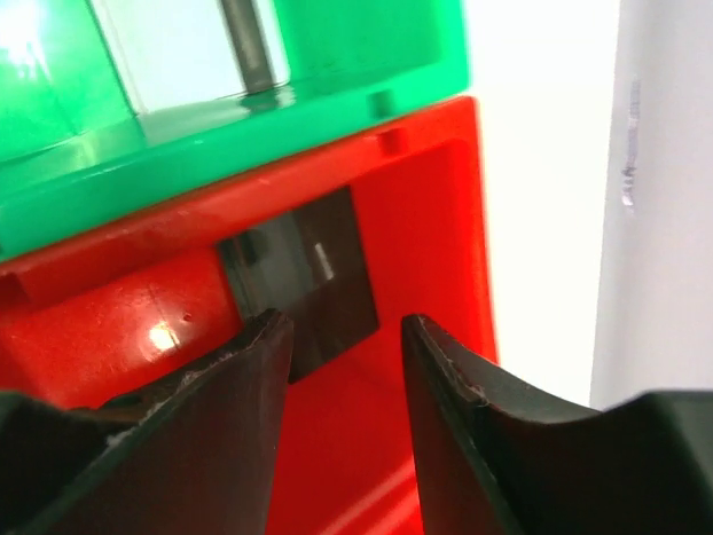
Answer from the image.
the spot at x=337, y=107 depth from viewpoint: 103mm
the spot at x=659, y=217 / the spot at x=374, y=433 distance: 322mm
3D dist the spot at x=502, y=386 to the spot at x=590, y=130: 291mm
depth to the spot at x=502, y=386: 82mm
farther from camera (the spot at x=659, y=217 vs the spot at x=390, y=116): The spot at x=659, y=217
